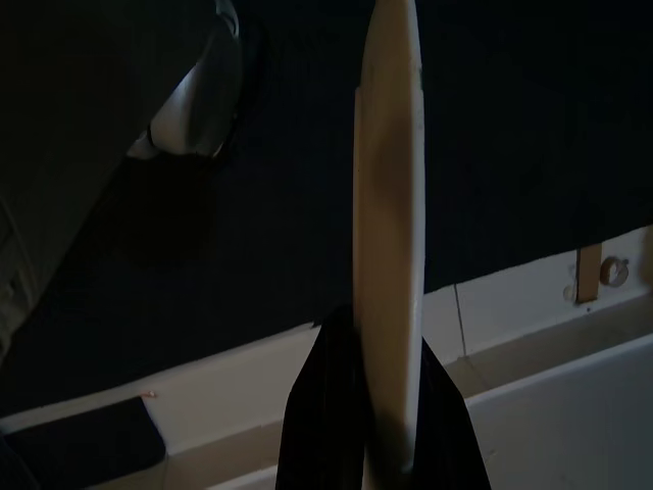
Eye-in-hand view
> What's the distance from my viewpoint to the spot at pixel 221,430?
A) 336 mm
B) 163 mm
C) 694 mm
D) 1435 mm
C)
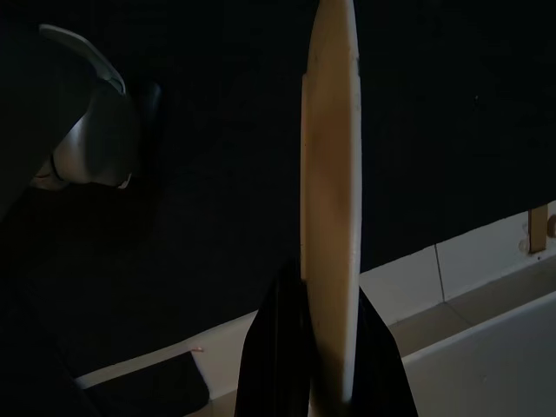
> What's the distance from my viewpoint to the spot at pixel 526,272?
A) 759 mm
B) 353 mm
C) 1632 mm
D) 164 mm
A)
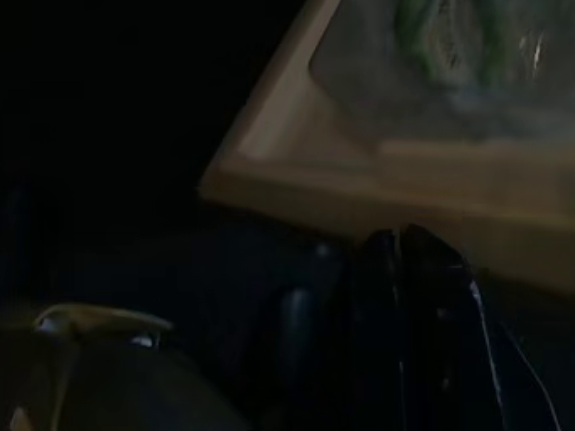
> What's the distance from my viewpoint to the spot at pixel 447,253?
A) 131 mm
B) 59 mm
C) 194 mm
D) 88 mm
D)
